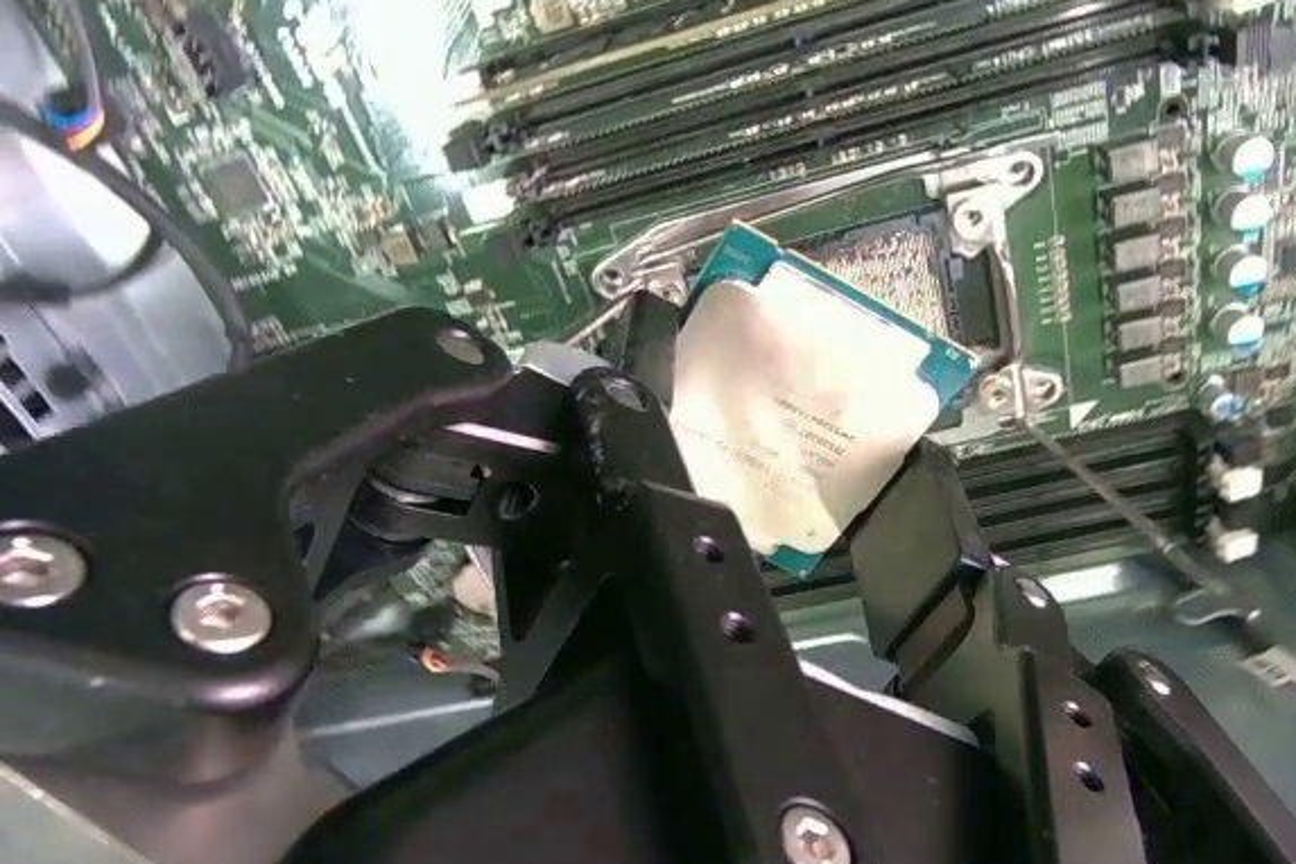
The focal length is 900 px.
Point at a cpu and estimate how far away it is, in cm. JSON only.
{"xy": [815, 405], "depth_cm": 14.3}
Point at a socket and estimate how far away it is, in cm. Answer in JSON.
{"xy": [917, 261], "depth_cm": 20.3}
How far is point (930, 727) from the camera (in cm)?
9.2
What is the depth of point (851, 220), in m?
0.20
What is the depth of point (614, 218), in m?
0.20
